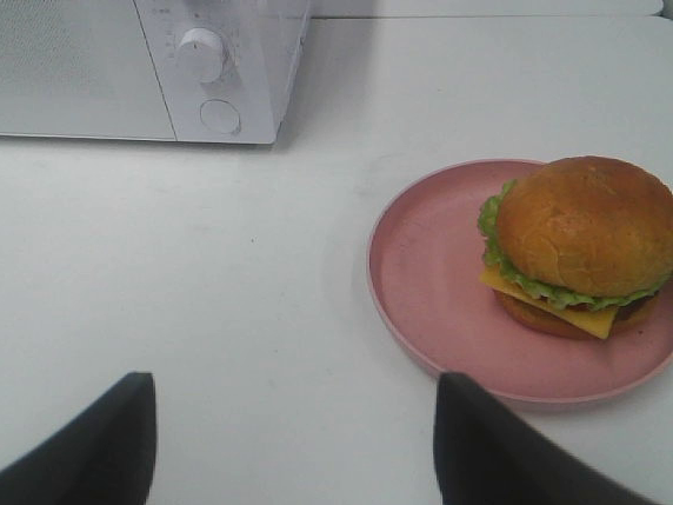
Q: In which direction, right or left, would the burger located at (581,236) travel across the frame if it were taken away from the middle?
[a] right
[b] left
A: a
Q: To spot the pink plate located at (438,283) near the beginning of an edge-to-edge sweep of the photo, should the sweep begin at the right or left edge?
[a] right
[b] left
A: a
